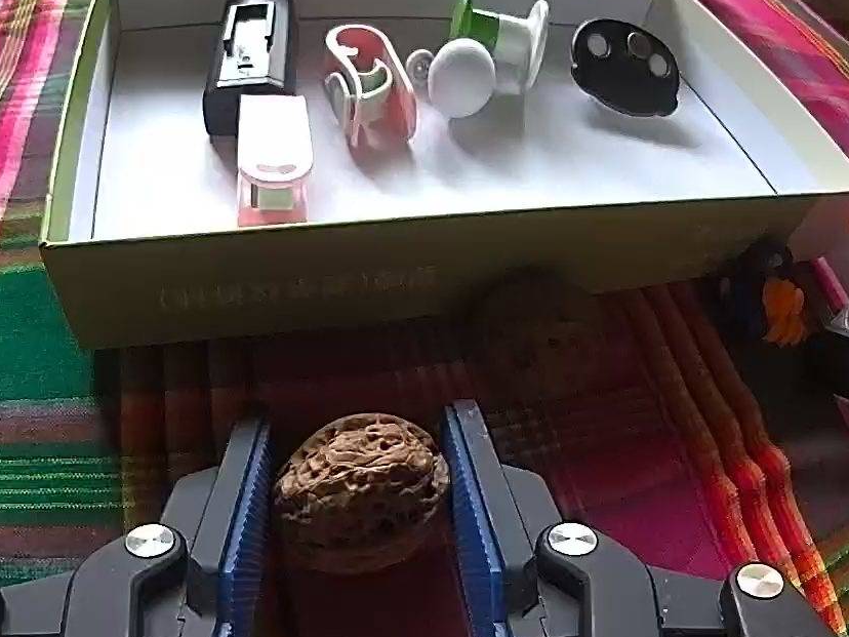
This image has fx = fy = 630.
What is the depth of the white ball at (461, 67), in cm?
19.9
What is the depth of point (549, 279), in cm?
13.8
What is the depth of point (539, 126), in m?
0.207
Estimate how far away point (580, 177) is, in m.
0.193
